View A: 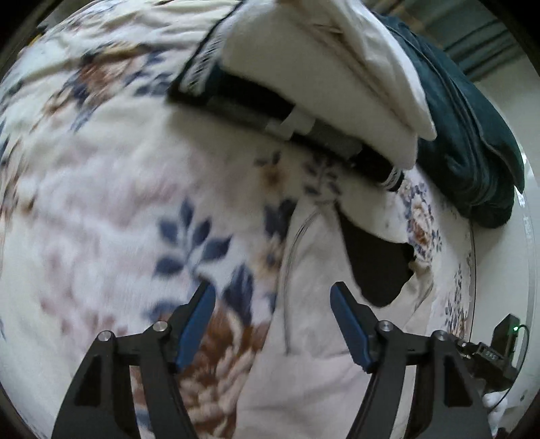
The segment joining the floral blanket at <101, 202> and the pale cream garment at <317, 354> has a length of 261 mm.
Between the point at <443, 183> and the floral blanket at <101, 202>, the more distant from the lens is the point at <443, 183>.
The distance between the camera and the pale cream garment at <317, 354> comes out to 185 mm.
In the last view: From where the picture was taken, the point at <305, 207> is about 226 mm away.
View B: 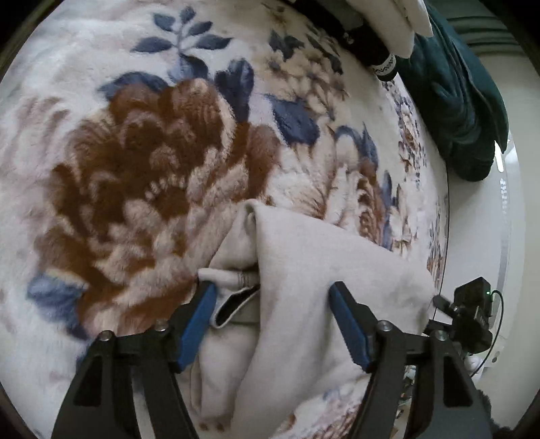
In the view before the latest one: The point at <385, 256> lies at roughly 266 mm from the camera.
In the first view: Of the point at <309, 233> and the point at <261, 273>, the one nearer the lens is the point at <261, 273>.
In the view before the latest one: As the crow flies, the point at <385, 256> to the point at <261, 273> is 190 mm.
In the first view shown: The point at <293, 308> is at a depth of 189 mm.
